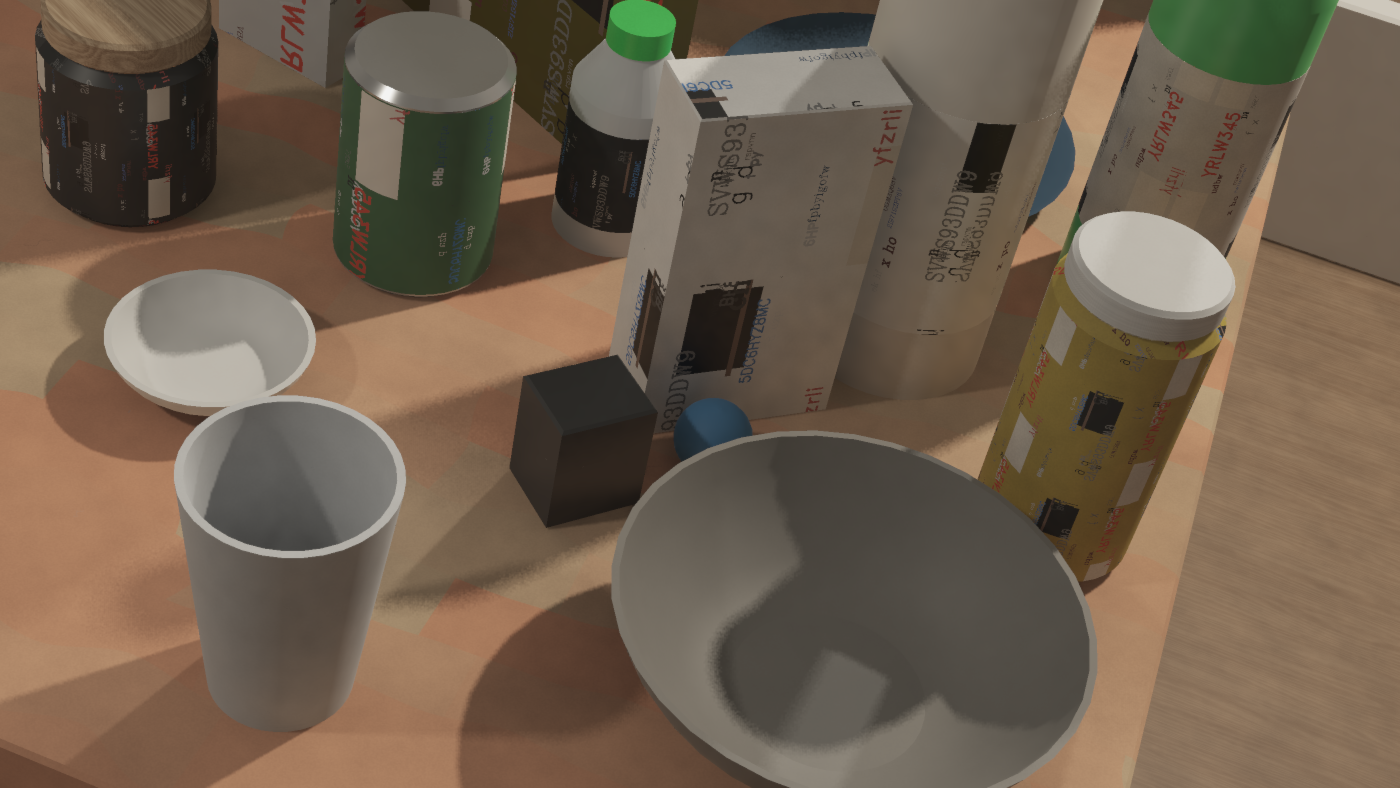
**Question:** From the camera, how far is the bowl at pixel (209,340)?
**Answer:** ~891 mm

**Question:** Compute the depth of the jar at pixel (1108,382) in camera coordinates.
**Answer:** ~796 mm

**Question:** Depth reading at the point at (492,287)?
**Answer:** ~955 mm

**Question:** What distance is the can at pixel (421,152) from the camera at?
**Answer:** ~881 mm

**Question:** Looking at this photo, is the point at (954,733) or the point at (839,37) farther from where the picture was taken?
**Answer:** The point at (839,37)

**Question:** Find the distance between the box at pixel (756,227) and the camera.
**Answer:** ~836 mm

